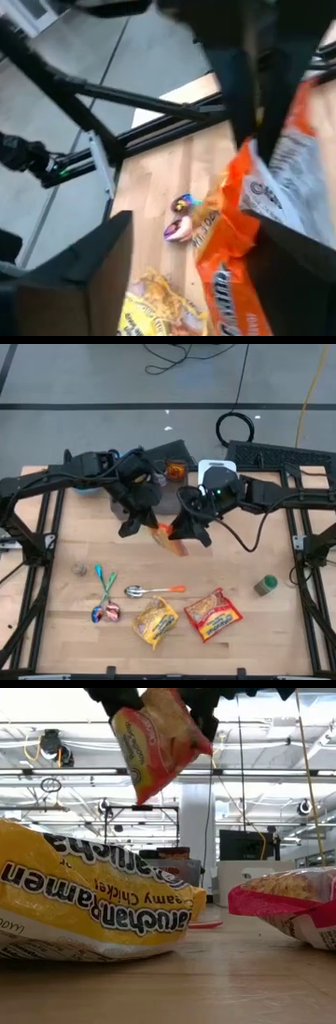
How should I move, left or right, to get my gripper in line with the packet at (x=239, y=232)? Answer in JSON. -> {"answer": "right"}
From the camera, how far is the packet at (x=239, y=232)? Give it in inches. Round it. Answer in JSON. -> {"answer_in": 4}
